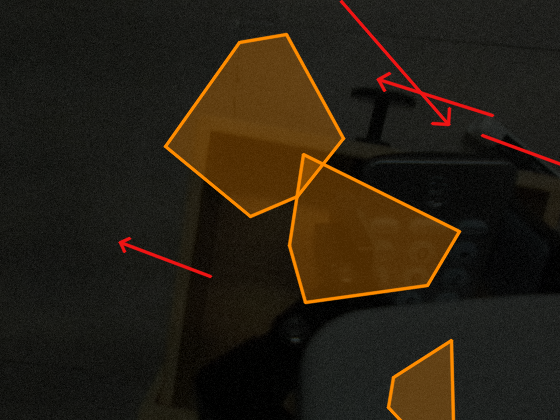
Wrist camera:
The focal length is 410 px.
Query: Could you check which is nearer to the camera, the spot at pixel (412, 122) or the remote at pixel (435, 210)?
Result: the remote at pixel (435, 210)
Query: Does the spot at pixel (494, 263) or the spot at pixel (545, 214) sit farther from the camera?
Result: the spot at pixel (545, 214)
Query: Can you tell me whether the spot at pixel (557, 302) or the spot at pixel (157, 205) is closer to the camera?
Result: the spot at pixel (557, 302)
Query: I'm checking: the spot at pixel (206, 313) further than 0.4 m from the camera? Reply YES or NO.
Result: NO
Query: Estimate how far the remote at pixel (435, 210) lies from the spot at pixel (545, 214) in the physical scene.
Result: 0.067 m
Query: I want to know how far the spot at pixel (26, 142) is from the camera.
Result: 0.330 m
